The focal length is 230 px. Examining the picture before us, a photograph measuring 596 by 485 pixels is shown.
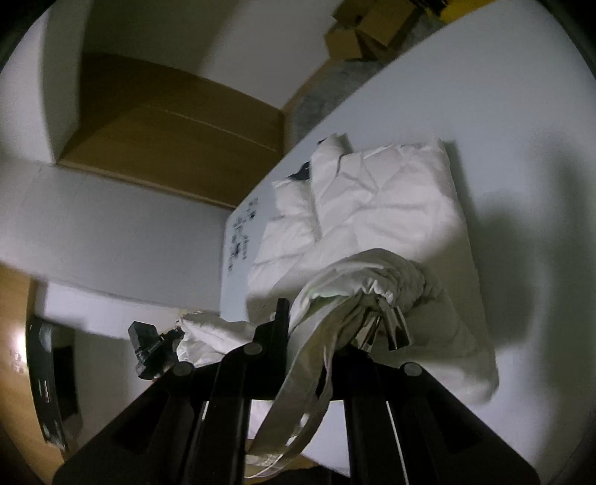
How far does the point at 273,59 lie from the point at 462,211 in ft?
5.509

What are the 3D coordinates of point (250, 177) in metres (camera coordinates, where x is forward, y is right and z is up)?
(1.256, -0.265, 0.411)

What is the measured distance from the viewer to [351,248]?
313 millimetres

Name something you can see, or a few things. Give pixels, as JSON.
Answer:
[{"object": "table", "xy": [522, 149]}]

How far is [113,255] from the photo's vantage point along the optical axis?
2.297 feet

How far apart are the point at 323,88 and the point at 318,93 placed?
50mm

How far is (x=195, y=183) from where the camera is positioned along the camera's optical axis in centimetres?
102.5

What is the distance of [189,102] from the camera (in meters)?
1.149

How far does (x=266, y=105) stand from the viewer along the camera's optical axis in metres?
1.585

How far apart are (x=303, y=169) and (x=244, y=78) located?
1.453 m

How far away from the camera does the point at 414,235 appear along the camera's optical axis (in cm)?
23.5

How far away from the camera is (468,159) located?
0.198m

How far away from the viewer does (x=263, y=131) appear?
1.456 m

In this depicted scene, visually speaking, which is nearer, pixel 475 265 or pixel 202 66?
pixel 475 265

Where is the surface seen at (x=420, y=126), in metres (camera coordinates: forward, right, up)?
(0.271, 0.183, 0.182)

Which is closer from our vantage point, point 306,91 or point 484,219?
point 484,219

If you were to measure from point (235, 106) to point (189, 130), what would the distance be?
1.539 ft

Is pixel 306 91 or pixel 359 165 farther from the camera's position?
pixel 306 91
